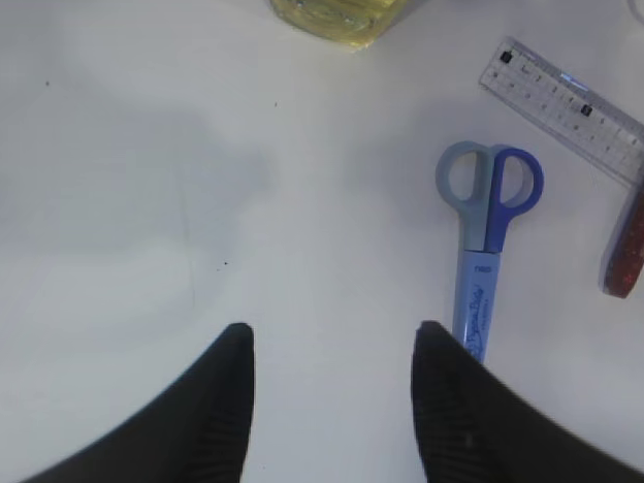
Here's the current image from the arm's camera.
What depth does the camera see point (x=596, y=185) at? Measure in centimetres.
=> About 27.2 centimetres
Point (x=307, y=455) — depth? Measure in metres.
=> About 0.260 metres
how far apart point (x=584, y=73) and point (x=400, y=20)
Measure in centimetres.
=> About 10.2 centimetres
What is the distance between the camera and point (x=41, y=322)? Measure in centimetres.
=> About 23.6 centimetres
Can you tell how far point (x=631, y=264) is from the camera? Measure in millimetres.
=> About 269 millimetres
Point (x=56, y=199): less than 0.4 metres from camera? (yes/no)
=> Yes
